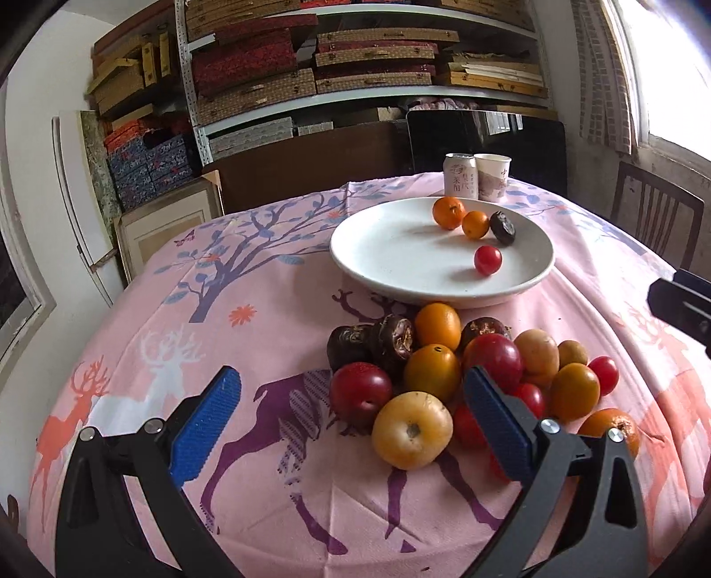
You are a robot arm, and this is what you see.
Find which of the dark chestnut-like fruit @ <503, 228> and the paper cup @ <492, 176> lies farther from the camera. The paper cup.
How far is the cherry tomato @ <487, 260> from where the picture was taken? 0.240 m.
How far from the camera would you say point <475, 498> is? 0.105 m.
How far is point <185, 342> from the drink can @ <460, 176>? 0.472 m.
